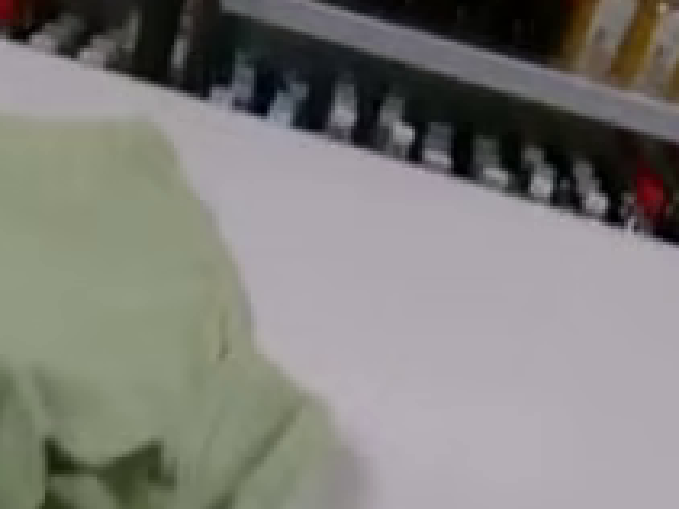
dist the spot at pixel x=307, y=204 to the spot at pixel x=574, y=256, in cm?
My estimate is 16.7 cm.

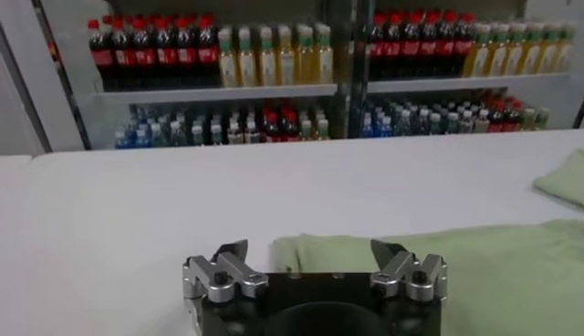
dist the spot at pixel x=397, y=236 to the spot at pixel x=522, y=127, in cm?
My estimate is 140.0 cm.

